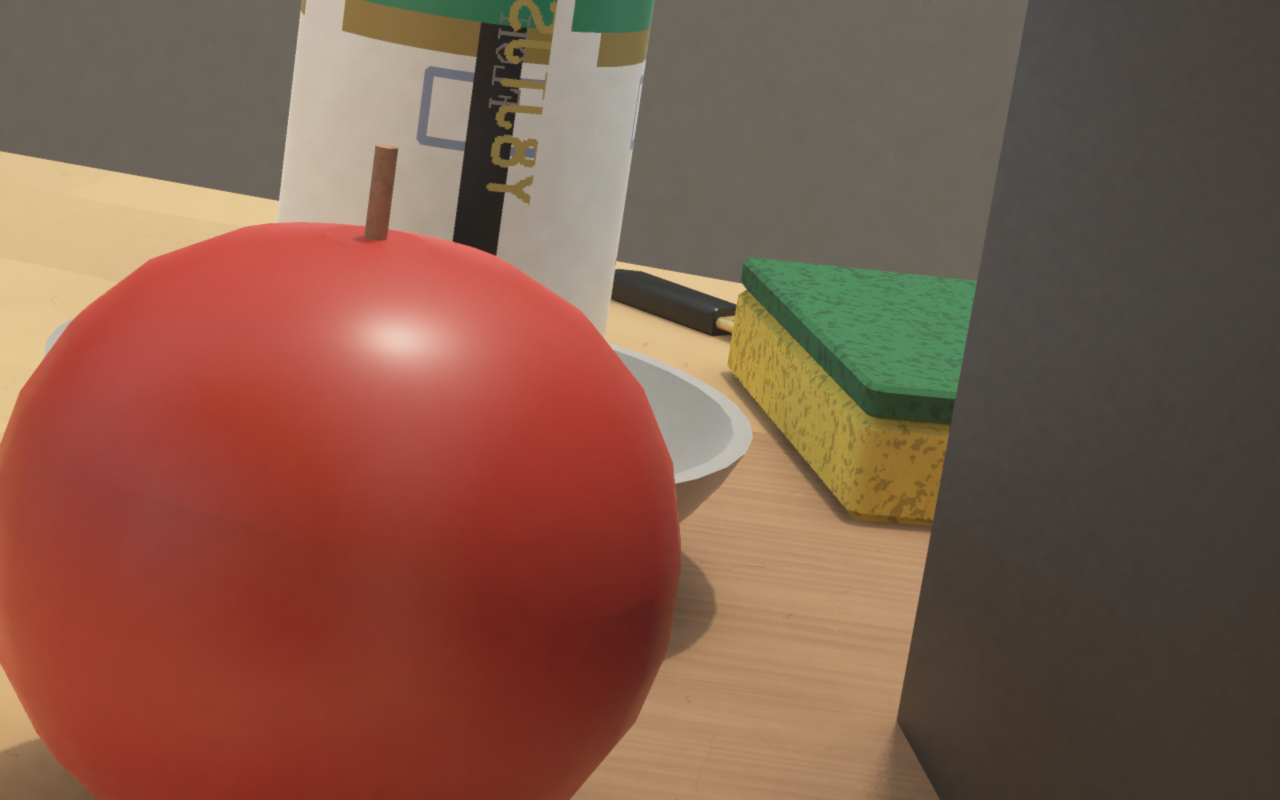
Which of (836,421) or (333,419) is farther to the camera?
(836,421)

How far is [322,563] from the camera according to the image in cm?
25.6

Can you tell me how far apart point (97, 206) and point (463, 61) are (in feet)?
0.549

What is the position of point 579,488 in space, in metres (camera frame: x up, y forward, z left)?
(-0.009, 0.269, 0.006)

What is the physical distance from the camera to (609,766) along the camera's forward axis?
0.337m

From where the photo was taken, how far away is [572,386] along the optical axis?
274 millimetres

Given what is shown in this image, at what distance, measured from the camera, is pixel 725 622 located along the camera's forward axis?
397 mm

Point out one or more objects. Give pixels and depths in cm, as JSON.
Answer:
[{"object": "plug", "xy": [673, 302], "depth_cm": 58.6}]

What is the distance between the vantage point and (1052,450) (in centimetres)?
31.1

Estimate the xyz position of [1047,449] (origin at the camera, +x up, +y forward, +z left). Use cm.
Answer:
(-0.6, 31.3, -4.9)

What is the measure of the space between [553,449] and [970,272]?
105.16 inches

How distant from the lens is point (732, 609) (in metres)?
0.403

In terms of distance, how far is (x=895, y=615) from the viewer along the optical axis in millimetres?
412

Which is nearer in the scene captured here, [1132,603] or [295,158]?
[1132,603]

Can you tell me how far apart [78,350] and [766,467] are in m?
0.226

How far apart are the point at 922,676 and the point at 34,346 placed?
209 mm

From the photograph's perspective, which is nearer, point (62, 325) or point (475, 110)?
point (62, 325)

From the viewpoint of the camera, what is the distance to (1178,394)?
0.272 meters
